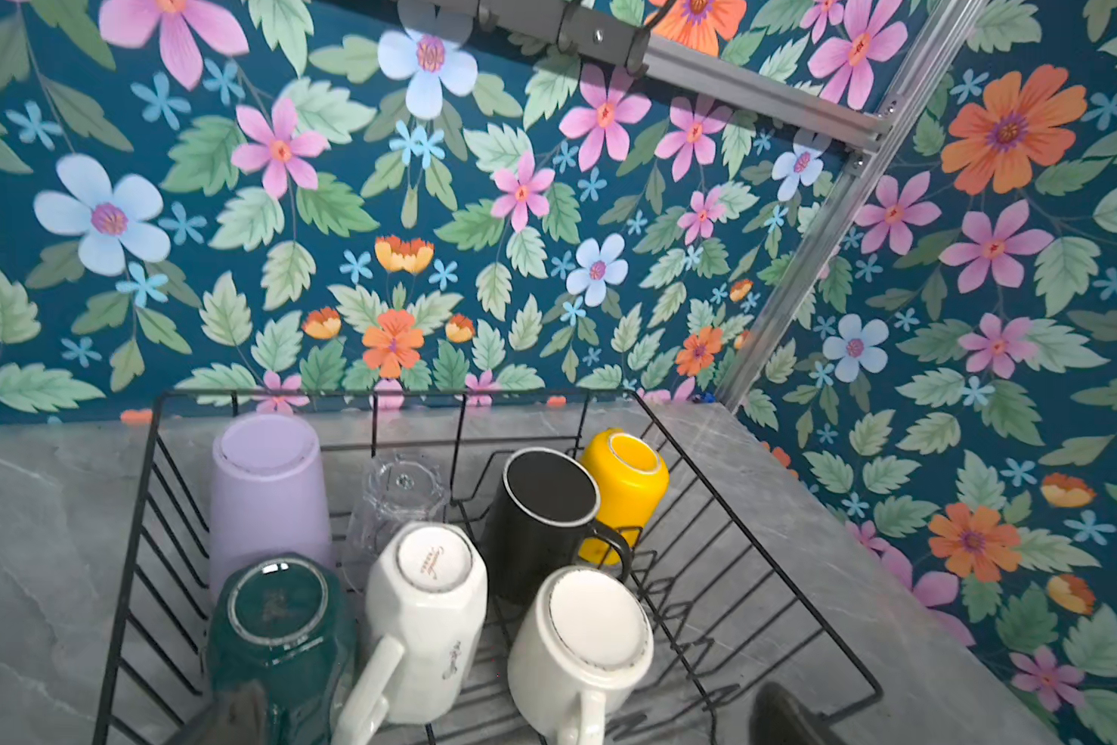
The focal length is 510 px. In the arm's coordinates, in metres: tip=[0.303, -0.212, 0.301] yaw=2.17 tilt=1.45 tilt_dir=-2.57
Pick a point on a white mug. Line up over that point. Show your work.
White mug: at (580, 656)
Going straight down, the gripper lands: below the image
Offset right in the image ≈ 0.094 m
Offset up in the image ≈ 0.136 m
Image right, in the arm's axes = (cos(yaw), sin(yaw)) = (cos(2.17), sin(2.17)) = (-0.564, 0.826)
Image up, in the arm's axes = (-sin(yaw), cos(yaw)) = (-0.826, -0.564)
Move = offset right × image right + offset up × image up = 0.094 × (-0.564, 0.826) + 0.136 × (-0.826, -0.564) = (-0.165, 0.001) m
New position = tip + move = (0.303, -0.212) + (-0.165, 0.001) = (0.138, -0.211) m
Distance to move = √((-0.165)² + 0.001²) = 0.165 m
Lined up before moving (within 0.02 m)? 0.165 ≥ 0.02, so no
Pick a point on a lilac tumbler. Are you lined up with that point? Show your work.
Lilac tumbler: at (268, 482)
Going straight down, the gripper lands: below the image
Offset right in the image ≈ -0.108 m
Offset up in the image ≈ 0.179 m
Image right, in the arm's axes = (cos(yaw), sin(yaw)) = (cos(2.17), sin(2.17)) = (-0.564, 0.826)
Image up, in the arm's axes = (-sin(yaw), cos(yaw)) = (-0.826, -0.564)
Move = offset right × image right + offset up × image up = -0.108 × (-0.564, 0.826) + 0.179 × (-0.826, -0.564) = (-0.087, -0.190) m
New position = tip + move = (0.303, -0.212) + (-0.087, -0.190) = (0.216, -0.402) m
Distance to move = √((-0.087)² + (-0.190)²) = 0.209 m
Lined up (within 0.02 m)? 0.209 ≥ 0.02, so no
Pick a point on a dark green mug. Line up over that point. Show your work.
Dark green mug: at (283, 628)
Going straight down, the gripper lands: below the image
Offset right in the image ≈ -0.074 m
Offset up in the image ≈ 0.105 m
Image right, in the arm's axes = (cos(yaw), sin(yaw)) = (cos(2.17), sin(2.17)) = (-0.564, 0.826)
Image up, in the arm's axes = (-sin(yaw), cos(yaw)) = (-0.826, -0.564)
Move = offset right × image right + offset up × image up = -0.074 × (-0.564, 0.826) + 0.105 × (-0.826, -0.564) = (-0.045, -0.120) m
New position = tip + move = (0.303, -0.212) + (-0.045, -0.120) = (0.258, -0.332) m
Distance to move = √((-0.045)² + (-0.120)²) = 0.128 m
Lined up before moving (within 0.02 m)? 0.128 ≥ 0.02, so no
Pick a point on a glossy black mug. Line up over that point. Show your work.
Glossy black mug: at (546, 504)
Going straight down, the gripper lands: below the image
Offset right in the image ≈ 0.071 m
Offset up in the image ≈ 0.233 m
Image right, in the arm's axes = (cos(yaw), sin(yaw)) = (cos(2.17), sin(2.17)) = (-0.564, 0.826)
Image up, in the arm's axes = (-sin(yaw), cos(yaw)) = (-0.826, -0.564)
Move = offset right × image right + offset up × image up = 0.071 × (-0.564, 0.826) + 0.233 × (-0.826, -0.564) = (-0.233, -0.073) m
New position = tip + move = (0.303, -0.212) + (-0.233, -0.073) = (0.070, -0.285) m
Distance to move = √((-0.233)² + (-0.073)²) = 0.244 m
Lined up before moving (within 0.02 m)? 0.244 ≥ 0.02, so no
